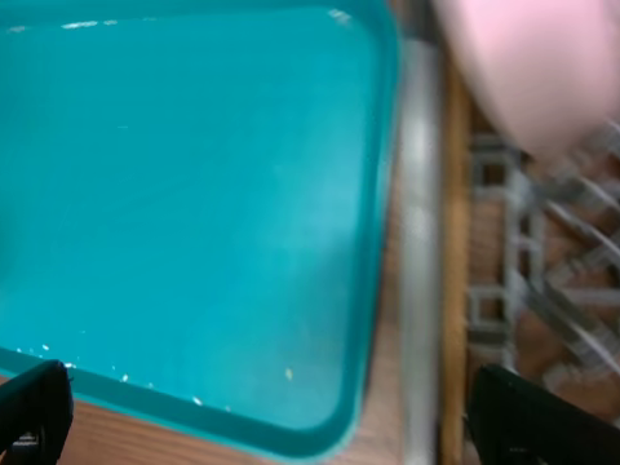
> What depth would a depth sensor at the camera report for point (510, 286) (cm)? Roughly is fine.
approx. 23 centimeters
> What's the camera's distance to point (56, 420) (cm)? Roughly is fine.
approx. 8 centimeters
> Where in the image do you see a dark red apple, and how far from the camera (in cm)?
not in this picture
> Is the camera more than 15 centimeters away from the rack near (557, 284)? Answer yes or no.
yes
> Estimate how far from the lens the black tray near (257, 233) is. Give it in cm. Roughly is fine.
no black tray in this image
